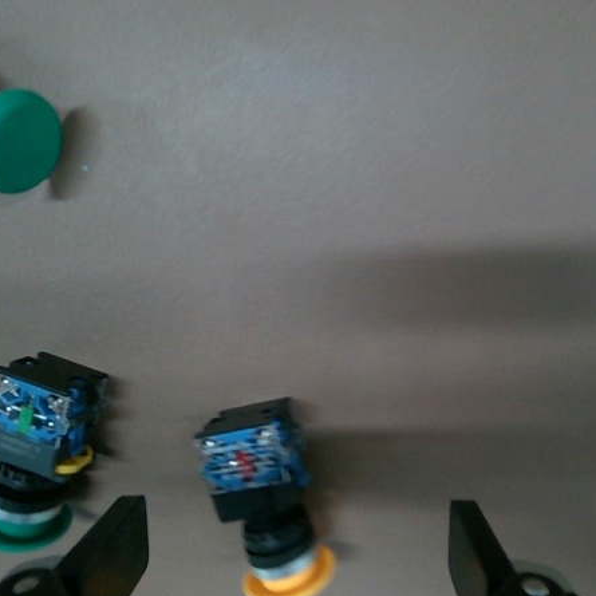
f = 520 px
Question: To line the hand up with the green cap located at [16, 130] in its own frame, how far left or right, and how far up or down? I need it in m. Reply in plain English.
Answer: The in-plane displacement from the gripper axis to the green cap located at [16, 130] amounts to 0.101 m left and 0.125 m up.

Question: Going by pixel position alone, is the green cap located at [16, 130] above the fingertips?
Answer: Yes.

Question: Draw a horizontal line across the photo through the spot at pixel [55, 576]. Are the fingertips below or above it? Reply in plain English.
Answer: The fingertips appear above the spot at pixel [55, 576] in the photo.

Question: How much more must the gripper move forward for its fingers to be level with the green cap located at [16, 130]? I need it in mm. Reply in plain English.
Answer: The fingertips would draw even with the green cap located at [16, 130] after a forward move of 32 mm.

